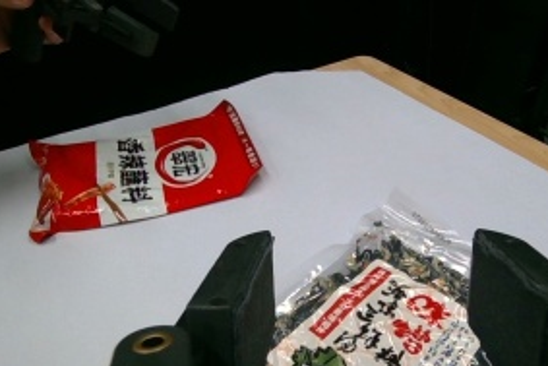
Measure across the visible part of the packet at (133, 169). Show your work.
Real span ≈ 20.3 cm
Edges: (41, 191), (251, 143)
Span in pixels = √((251 - 41)² + (191 - 143)²) = 215 px
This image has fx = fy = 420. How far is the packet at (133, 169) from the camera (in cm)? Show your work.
Depth = focal length × real span / span in pixels = 420 × 20.3 / 215 = 39.7 cm
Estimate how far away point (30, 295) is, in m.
0.327
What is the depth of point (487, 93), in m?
1.605
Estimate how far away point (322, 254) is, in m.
0.339
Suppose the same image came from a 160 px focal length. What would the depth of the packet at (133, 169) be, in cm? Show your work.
Depth = focal length × real span / span in pixels = 160 × 20.3 / 215 = 15.1 cm
